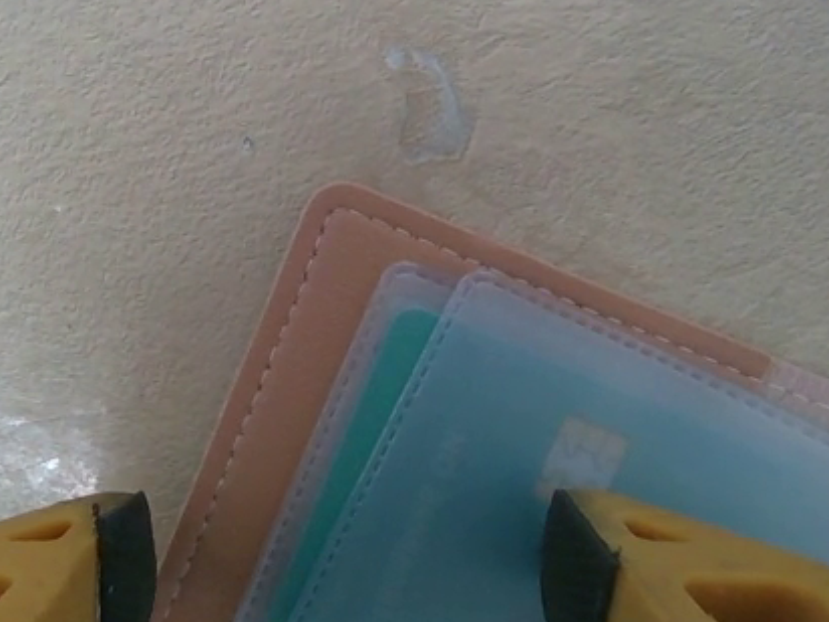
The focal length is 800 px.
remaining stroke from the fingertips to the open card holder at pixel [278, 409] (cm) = 1.2
